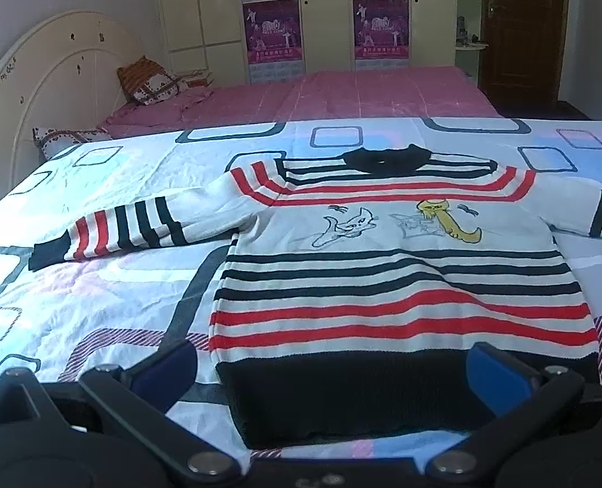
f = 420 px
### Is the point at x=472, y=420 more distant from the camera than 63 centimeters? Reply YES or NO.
NO

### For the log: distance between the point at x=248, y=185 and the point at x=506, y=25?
about 317 centimeters

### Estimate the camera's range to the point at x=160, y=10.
about 240 centimeters

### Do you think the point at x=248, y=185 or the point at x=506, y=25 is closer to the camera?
the point at x=248, y=185

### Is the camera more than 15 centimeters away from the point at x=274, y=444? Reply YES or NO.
YES

